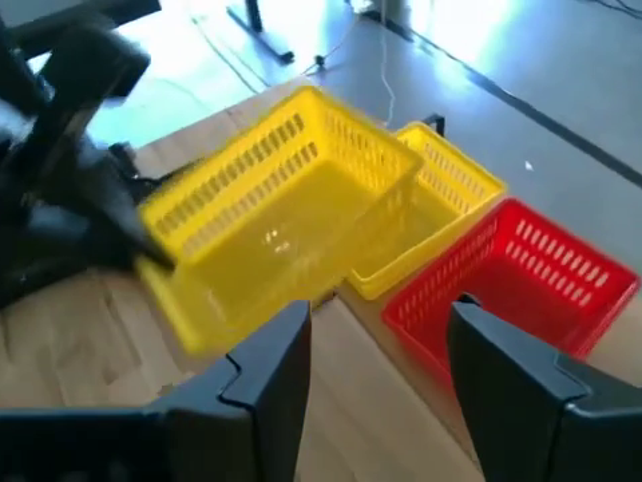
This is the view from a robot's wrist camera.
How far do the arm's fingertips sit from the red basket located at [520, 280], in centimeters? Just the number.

30.2

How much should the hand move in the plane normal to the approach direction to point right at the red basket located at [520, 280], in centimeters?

right: 14.6; down: 10.6

